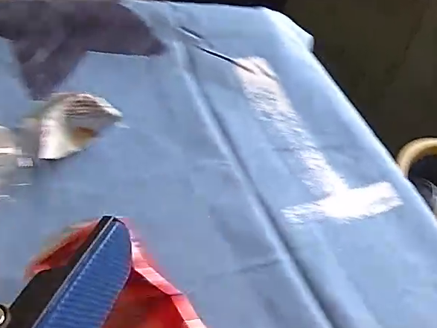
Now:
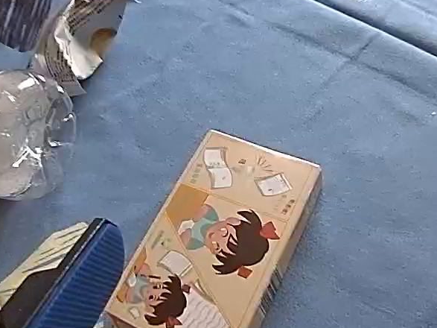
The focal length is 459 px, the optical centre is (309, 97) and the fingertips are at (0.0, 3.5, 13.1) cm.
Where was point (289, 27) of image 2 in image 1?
[219, 214]
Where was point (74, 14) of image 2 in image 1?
[70, 107]
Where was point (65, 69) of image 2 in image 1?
[41, 147]
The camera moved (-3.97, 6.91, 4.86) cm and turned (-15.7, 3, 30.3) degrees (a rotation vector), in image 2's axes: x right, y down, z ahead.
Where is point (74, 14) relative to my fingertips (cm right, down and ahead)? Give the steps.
In image 1: (70, 107)
Lens distortion: too large to triangulate
Estimated depth ≈ 24.8 cm
Right of the camera ≈ -14.2 cm
Down from the camera ≈ -5.0 cm
From the fingertips = (right, down, depth) - fingertips = (-14.2, -5.0, 24.8) - (0.0, 3.5, 13.1) = (-14.2, -8.5, 11.7) cm
If I closed now, would that point be between the fingertips? no
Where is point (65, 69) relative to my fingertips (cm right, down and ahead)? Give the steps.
In image 1: (41, 147)
Lens distortion: too large to triangulate
Estimated depth ≈ 22.6 cm
Right of the camera ≈ -13.3 cm
Down from the camera ≈ -1.5 cm
From the fingertips = (right, down, depth) - fingertips = (-13.3, -1.5, 22.6) - (0.0, 3.5, 13.1) = (-13.3, -5.0, 9.5) cm
If I closed now, would that point be between the fingertips? no
